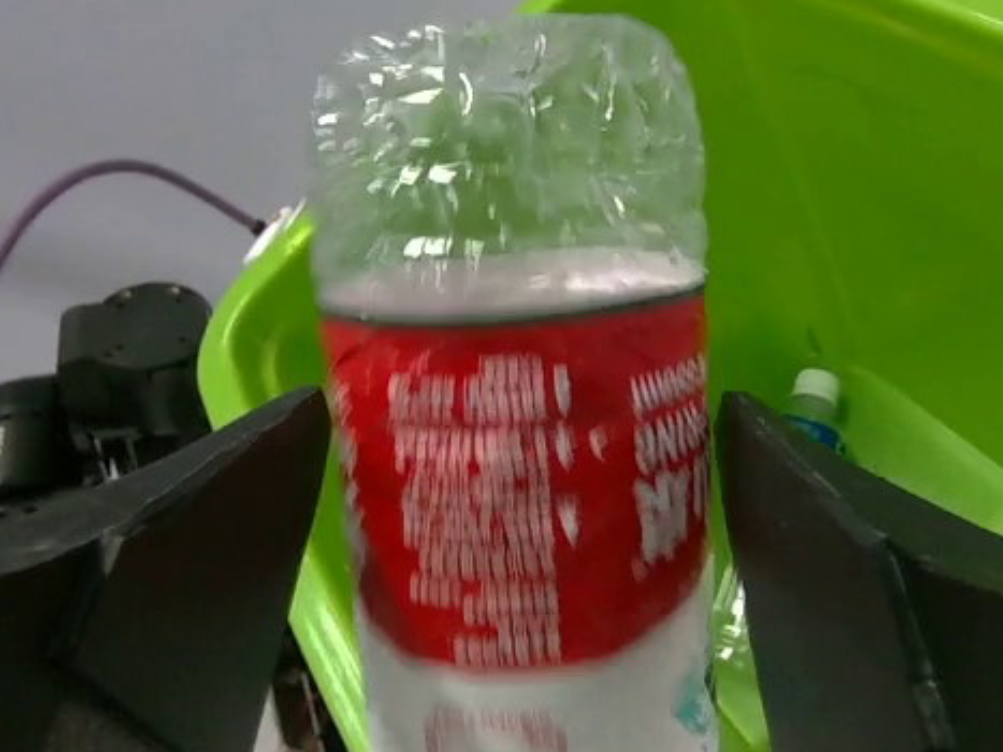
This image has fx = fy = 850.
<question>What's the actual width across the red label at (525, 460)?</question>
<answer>Close to 5.9 centimetres.</answer>
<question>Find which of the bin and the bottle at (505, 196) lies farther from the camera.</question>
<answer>The bin lies farther out.</answer>
